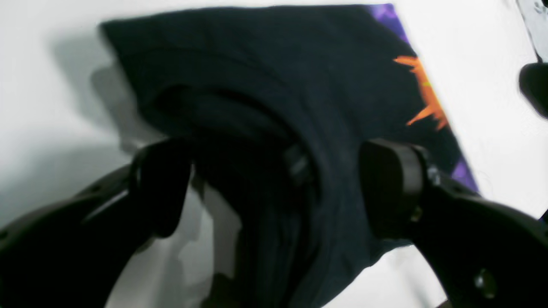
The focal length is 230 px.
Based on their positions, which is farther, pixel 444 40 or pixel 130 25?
pixel 444 40

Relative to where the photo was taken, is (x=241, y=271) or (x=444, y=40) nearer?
(x=241, y=271)

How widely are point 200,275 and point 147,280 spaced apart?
2.8 centimetres

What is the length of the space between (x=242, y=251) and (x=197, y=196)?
0.132 ft

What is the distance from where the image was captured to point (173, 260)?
13.1cm

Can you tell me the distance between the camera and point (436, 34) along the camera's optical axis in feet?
0.951

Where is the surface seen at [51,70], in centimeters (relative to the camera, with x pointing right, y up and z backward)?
(-11.9, 4.5, -12.0)

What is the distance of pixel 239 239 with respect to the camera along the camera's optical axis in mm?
131

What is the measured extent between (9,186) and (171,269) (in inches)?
3.40

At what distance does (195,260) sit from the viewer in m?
0.136

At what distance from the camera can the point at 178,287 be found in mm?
130

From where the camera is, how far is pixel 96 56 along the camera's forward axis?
129mm

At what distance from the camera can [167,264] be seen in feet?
0.425

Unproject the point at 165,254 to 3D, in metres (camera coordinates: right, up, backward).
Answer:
(-0.064, -0.055, -0.130)

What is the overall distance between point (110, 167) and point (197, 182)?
0.048 meters

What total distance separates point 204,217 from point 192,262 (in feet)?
0.085

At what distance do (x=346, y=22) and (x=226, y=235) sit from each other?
0.695ft

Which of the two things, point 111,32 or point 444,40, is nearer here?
point 111,32

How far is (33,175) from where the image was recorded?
112 mm

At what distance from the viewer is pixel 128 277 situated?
122mm

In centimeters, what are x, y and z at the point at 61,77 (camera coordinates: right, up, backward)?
(-11.5, 4.2, -12.1)
